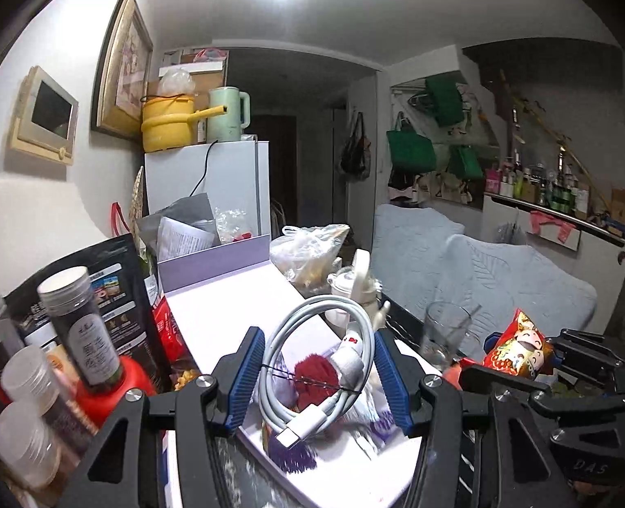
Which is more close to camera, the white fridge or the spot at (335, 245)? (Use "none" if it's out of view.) The spot at (335, 245).
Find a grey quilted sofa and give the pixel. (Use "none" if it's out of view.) (501, 276)
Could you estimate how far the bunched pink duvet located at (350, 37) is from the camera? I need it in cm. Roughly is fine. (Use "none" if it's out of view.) none
